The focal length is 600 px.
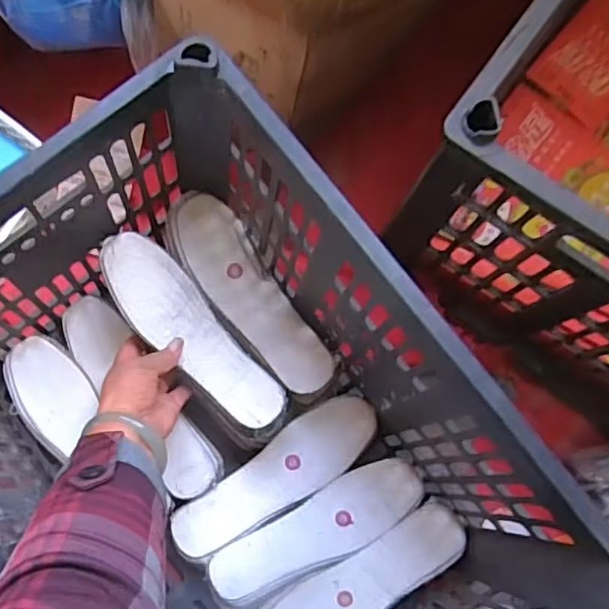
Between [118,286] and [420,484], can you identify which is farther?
[420,484]

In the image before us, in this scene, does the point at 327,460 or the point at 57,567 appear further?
the point at 327,460

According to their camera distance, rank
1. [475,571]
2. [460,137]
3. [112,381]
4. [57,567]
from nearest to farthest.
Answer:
[57,567] < [460,137] < [112,381] < [475,571]

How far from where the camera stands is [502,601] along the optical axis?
0.485 metres

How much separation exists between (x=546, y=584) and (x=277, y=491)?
0.806ft

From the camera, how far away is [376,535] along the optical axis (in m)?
0.585

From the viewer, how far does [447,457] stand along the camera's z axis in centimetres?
52.8

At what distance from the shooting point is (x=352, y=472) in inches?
23.73

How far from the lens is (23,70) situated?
2.445 feet

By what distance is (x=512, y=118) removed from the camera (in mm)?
691

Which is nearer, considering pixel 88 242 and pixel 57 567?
pixel 57 567

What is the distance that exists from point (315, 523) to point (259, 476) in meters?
0.073

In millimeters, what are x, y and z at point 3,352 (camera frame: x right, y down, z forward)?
(-324, 49, 601)

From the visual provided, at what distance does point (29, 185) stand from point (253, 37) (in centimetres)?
25.5

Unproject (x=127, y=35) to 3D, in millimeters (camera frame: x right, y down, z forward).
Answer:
(-173, -252, 606)

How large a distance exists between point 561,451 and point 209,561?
409 mm

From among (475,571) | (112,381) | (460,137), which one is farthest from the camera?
(475,571)

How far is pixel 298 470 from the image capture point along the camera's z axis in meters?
0.598

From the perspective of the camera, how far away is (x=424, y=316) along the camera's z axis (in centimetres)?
42.0

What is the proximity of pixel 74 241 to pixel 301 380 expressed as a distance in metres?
0.245

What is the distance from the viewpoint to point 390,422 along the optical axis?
586 millimetres

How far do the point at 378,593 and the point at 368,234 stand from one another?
0.358 metres

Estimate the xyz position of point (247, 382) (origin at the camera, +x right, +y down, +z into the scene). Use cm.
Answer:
(-5.5, 7.6, 56.1)
